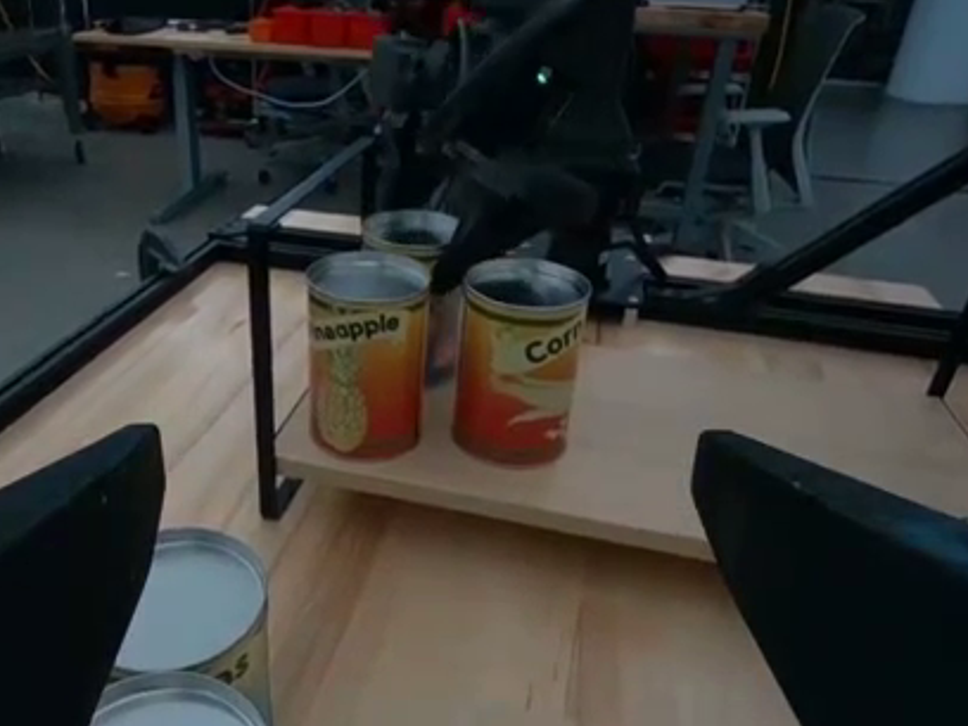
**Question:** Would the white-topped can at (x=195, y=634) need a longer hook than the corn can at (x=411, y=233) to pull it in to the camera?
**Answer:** No

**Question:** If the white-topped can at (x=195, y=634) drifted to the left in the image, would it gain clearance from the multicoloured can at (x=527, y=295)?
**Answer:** Yes

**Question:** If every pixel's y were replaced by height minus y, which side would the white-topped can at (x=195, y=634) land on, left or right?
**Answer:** Left

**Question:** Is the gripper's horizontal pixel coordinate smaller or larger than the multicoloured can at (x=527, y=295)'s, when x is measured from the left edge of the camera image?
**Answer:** Smaller

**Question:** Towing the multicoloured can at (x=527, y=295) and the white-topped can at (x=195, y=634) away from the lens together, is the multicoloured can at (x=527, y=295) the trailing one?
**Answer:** No

